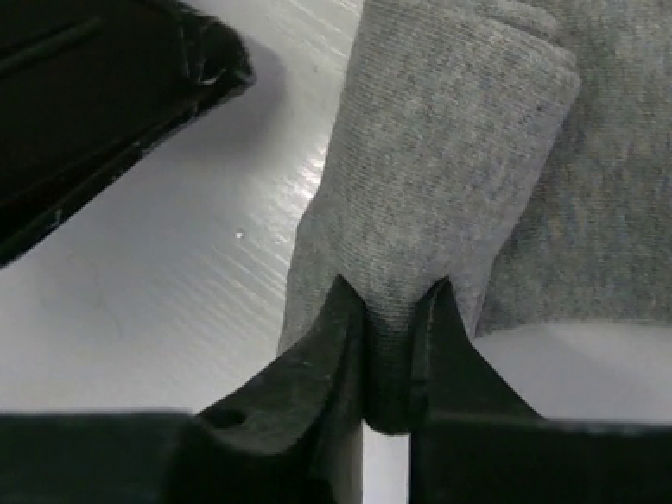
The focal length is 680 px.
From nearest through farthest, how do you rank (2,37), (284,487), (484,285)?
(284,487) → (2,37) → (484,285)

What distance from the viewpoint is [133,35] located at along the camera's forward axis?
126 millimetres

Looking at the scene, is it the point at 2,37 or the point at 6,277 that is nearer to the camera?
the point at 2,37

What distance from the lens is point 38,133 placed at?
0.374ft

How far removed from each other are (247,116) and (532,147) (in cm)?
7.2

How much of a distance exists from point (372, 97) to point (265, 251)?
0.198ft

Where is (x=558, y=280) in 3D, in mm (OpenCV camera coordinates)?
(50, 6, 148)

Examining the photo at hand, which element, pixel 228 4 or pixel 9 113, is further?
pixel 228 4

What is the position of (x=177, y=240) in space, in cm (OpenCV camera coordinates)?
(-4.0, -0.3, 17.9)

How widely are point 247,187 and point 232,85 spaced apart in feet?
0.097

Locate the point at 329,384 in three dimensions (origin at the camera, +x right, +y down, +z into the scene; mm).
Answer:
(-1, 17, 92)

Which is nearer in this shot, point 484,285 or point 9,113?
point 9,113

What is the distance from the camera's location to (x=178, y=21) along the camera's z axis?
5.26 inches

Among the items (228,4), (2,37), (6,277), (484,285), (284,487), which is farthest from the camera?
(6,277)

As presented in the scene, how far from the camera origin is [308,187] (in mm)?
166

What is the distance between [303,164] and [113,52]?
0.054m

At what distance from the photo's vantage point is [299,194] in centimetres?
16.7

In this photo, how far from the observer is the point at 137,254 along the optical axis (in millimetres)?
184

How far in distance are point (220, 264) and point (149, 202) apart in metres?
0.024

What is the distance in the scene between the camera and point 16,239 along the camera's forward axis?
0.109m

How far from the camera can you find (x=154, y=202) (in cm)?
17.8

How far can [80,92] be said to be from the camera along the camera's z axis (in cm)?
11.9

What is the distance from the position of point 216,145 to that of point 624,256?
0.099 meters
